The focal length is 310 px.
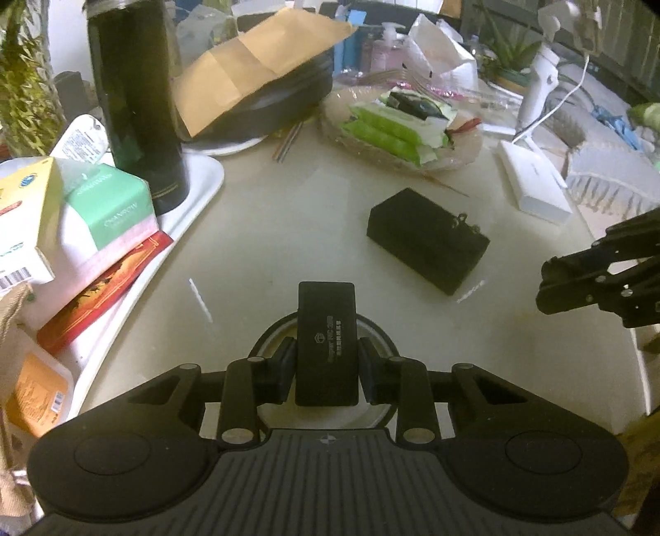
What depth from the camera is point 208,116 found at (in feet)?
0.800

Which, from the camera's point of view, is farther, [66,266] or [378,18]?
[378,18]

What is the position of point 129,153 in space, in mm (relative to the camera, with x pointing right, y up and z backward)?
(-158, 97, -195)

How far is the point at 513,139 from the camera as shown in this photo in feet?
1.327

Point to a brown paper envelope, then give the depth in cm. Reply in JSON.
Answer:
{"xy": [256, 70], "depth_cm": 25.3}

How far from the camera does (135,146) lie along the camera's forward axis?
7.61 inches

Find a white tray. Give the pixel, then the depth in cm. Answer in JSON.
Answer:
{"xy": [198, 198], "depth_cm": 24.6}

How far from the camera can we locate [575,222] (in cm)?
30.2

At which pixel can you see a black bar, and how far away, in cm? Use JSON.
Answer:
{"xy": [327, 342], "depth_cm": 14.7}

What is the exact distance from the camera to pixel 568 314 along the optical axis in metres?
0.207

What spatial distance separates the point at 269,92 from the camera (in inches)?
10.85

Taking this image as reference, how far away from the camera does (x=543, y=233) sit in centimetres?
27.5

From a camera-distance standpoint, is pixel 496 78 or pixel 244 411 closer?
pixel 244 411

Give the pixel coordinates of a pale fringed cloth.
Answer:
(606,173)

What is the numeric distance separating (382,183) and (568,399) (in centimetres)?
26.1

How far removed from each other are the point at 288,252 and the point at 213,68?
8.28 inches

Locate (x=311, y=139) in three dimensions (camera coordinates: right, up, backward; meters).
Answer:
(-0.020, 0.168, -0.354)

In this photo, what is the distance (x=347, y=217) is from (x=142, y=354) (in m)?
0.194

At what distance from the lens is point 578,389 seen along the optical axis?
0.164m

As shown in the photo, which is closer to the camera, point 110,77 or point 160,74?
point 110,77

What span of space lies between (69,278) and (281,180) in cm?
21.3
